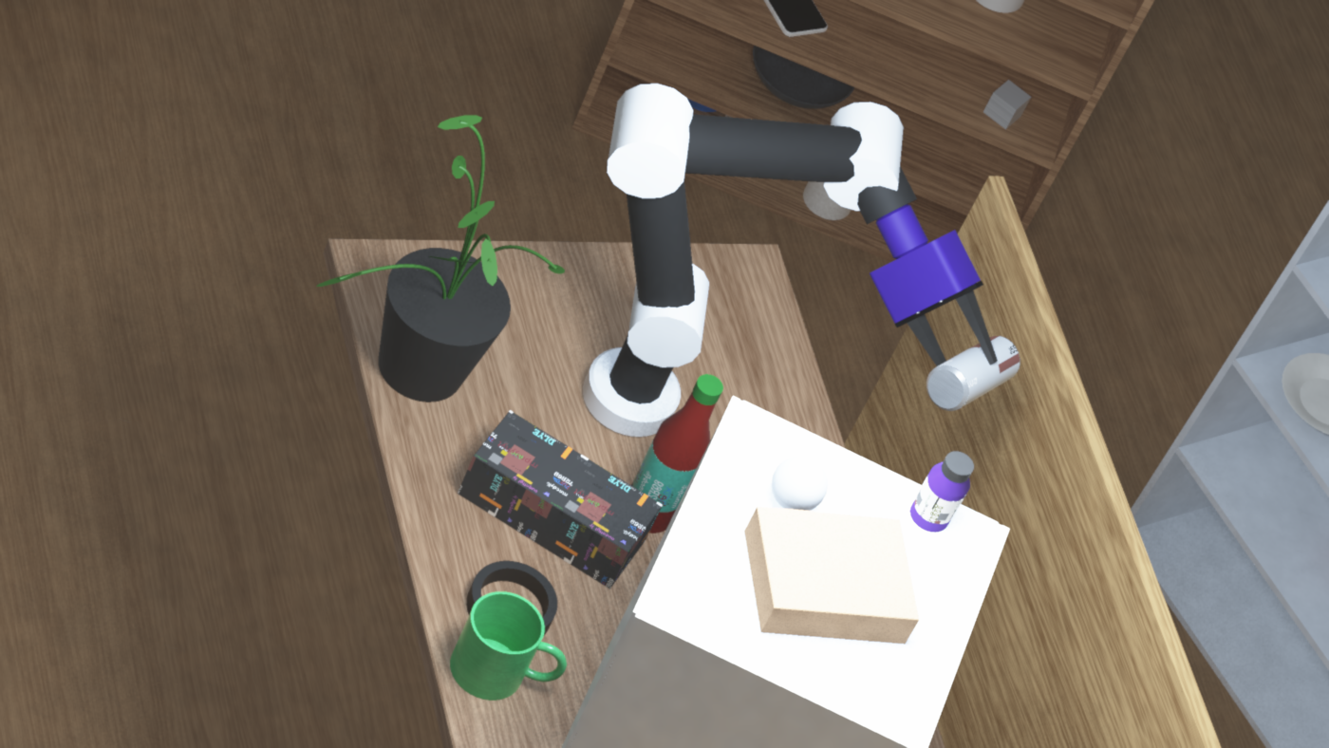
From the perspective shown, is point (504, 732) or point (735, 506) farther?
point (504, 732)

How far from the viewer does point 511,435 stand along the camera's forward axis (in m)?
4.30

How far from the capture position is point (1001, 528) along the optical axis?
12.960ft

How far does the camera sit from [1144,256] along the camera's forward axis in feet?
20.38

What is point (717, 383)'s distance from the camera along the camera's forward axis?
4.22m

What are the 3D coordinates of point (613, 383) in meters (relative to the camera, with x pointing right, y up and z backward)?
(-0.058, -0.010, -4.437)

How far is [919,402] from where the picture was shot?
4910 millimetres

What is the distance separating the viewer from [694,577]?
3.79 metres

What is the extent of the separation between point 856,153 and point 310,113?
5.585ft

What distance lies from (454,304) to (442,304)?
0.53 inches

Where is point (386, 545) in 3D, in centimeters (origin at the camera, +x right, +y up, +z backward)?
(-38.4, -23.7, -537.6)

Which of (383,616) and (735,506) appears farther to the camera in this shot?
(383,616)

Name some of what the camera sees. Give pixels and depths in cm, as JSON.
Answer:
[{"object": "mug", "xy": [501, 647], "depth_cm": 419.6}]

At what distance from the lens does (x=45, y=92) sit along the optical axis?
5.72 metres

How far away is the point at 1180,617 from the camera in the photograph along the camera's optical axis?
5730 mm

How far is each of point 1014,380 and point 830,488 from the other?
2.636 ft

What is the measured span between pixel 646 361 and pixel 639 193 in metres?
0.27
